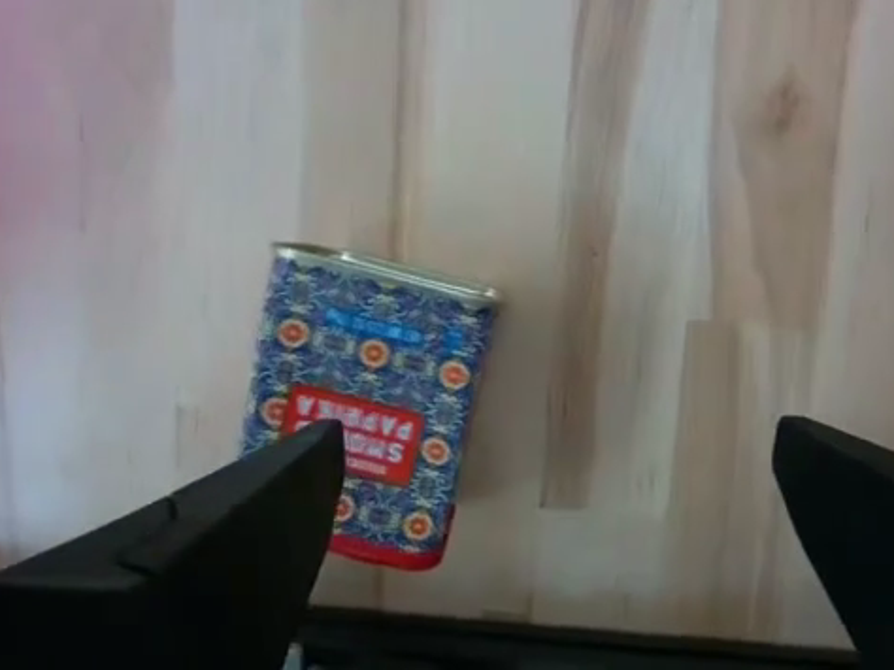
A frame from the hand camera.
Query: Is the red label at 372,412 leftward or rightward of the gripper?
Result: left
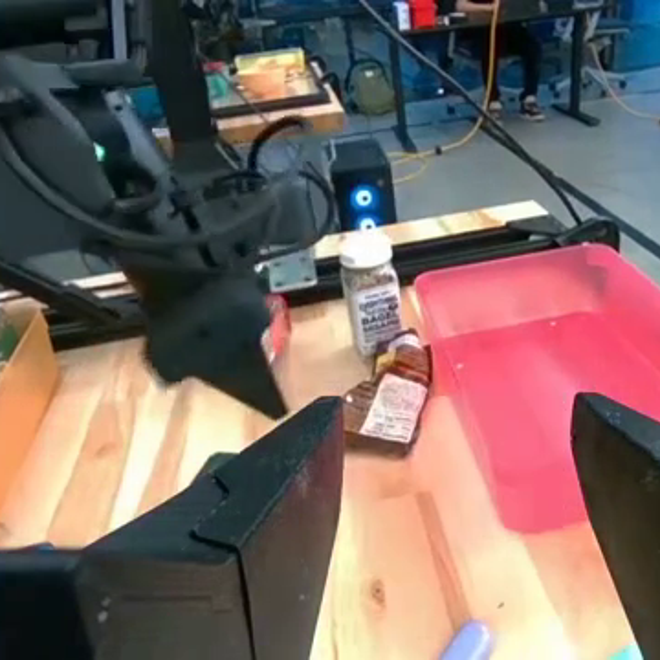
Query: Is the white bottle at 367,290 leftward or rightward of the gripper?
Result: left
